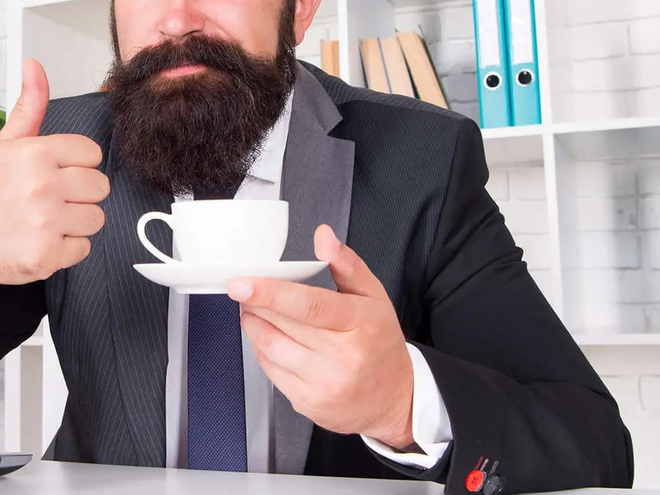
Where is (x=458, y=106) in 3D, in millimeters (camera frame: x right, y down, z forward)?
(300, -335, 2481)

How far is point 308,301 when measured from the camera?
0.71m

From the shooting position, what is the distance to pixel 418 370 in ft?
2.92

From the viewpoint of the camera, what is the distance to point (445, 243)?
1335 mm

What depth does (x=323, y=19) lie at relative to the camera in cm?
252

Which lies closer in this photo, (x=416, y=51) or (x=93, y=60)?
(x=416, y=51)

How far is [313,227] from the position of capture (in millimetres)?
1328

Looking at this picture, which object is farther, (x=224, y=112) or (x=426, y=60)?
(x=426, y=60)

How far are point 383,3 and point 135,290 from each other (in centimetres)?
137

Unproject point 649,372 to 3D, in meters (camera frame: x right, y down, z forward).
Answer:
(0.69, 0.27, 2.41)

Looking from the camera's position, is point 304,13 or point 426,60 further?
point 426,60

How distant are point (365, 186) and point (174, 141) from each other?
0.89 feet

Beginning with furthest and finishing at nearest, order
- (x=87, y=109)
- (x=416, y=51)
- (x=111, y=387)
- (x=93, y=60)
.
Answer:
(x=93, y=60) > (x=416, y=51) > (x=87, y=109) > (x=111, y=387)

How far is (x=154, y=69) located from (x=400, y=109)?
35 centimetres

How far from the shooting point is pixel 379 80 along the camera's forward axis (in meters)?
2.23

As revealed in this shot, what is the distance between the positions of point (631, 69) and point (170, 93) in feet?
4.48

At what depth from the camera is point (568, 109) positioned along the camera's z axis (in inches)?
96.2

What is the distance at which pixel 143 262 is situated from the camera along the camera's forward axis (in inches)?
54.8

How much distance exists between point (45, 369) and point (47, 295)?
0.93 metres

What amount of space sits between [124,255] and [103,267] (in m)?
0.03

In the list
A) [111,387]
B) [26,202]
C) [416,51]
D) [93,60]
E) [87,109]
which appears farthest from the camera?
[93,60]

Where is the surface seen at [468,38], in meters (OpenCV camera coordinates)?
(0.33, -0.50, 2.50)

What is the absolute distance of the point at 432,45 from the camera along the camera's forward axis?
2533 mm
